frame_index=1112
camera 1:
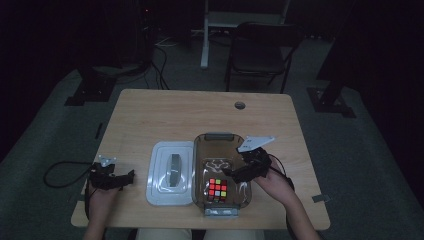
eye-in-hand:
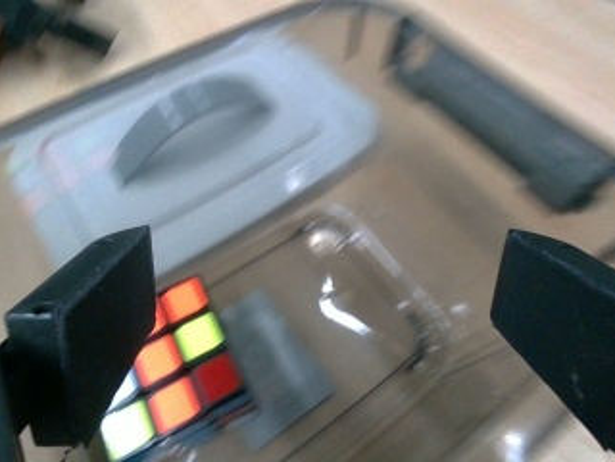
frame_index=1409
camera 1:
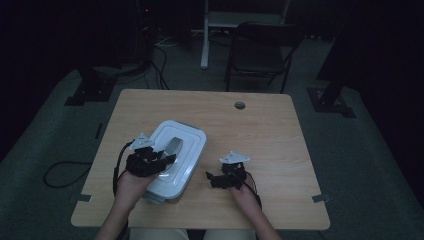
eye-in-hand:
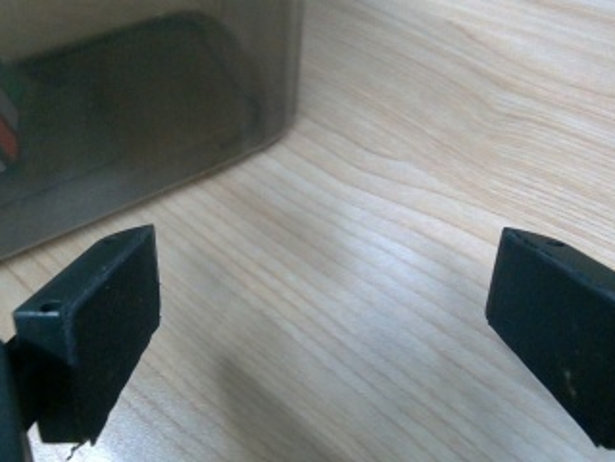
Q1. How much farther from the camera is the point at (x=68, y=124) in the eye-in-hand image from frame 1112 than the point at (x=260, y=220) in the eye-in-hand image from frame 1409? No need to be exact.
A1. 15 cm.

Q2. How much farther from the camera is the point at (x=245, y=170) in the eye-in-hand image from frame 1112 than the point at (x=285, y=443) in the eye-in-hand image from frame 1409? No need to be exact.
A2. 18 cm.

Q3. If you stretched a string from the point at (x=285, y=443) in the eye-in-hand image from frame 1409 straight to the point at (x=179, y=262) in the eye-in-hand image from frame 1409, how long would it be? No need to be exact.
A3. 7 cm.

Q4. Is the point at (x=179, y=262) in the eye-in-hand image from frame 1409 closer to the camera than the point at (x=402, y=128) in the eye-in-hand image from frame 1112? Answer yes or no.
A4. Yes.

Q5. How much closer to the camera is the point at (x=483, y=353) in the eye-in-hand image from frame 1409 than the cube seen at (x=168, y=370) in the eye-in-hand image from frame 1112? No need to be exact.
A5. 6 cm.

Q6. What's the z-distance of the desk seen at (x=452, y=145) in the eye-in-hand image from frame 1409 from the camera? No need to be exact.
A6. 17 cm.

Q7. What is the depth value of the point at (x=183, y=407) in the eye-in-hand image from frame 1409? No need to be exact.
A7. 11 cm.

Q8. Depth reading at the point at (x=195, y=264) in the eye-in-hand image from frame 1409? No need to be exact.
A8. 14 cm.

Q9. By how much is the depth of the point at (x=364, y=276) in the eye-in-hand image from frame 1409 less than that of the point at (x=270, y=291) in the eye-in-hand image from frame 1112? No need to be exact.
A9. 11 cm.

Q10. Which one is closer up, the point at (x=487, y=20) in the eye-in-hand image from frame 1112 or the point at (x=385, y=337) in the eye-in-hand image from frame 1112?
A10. The point at (x=385, y=337) in the eye-in-hand image from frame 1112.

